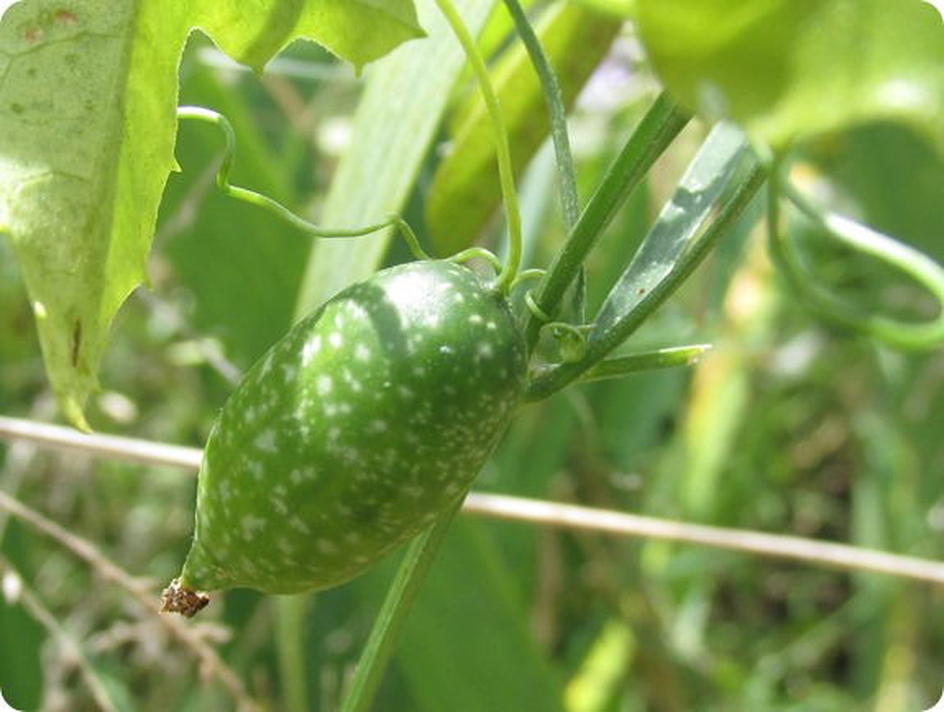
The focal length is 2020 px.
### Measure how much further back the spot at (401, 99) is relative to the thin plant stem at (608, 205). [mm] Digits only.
77

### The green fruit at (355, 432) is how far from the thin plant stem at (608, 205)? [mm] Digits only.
36

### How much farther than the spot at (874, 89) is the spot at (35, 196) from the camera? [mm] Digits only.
53

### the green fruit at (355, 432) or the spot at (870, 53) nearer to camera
spot at (870, 53)

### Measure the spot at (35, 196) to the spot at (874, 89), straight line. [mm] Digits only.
92

